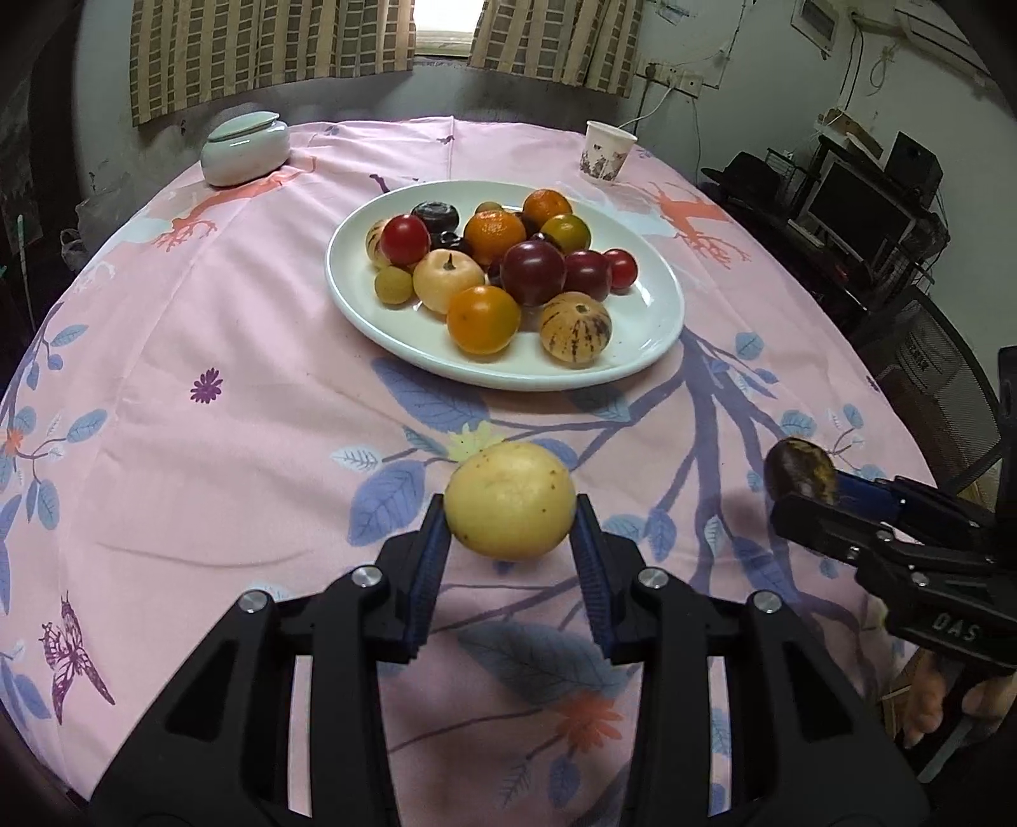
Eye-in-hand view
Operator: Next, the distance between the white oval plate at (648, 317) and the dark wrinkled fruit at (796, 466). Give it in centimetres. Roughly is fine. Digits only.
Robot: 17
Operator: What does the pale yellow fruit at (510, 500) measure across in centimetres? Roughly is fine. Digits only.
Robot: 4
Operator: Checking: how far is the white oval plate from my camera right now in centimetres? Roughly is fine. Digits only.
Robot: 27
